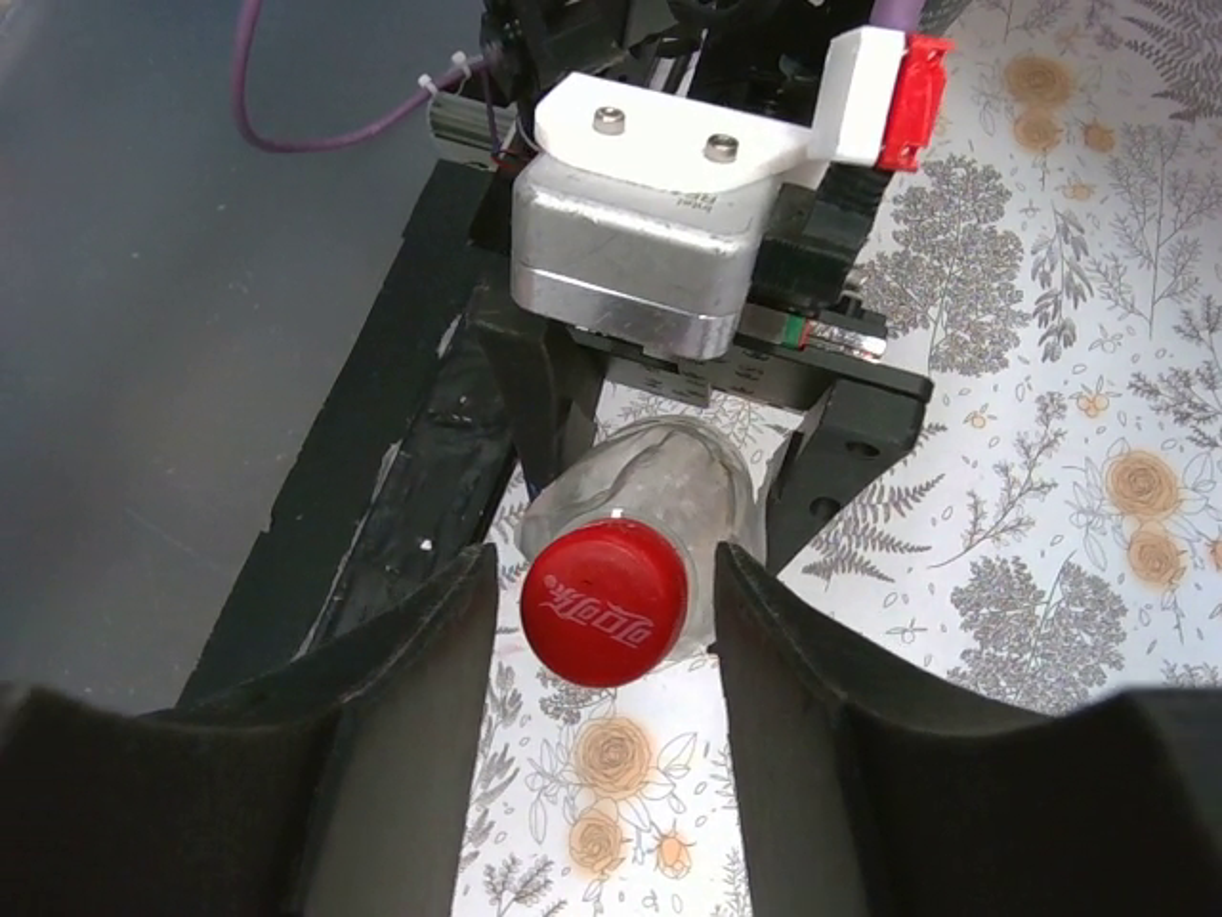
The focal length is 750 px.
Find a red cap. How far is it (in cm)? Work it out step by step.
Location: (604, 591)
Opposite edges: (604, 520), (604, 686)
Span in pixels = 686 − 520 = 166 px
Actual span ≈ 3.0 cm
Distance = focal length × actual span ÷ span in pixels = 750 × 3.0 ÷ 166 = 13.6 cm
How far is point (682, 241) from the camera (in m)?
0.117
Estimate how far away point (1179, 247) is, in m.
0.455
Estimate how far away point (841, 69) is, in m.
0.113
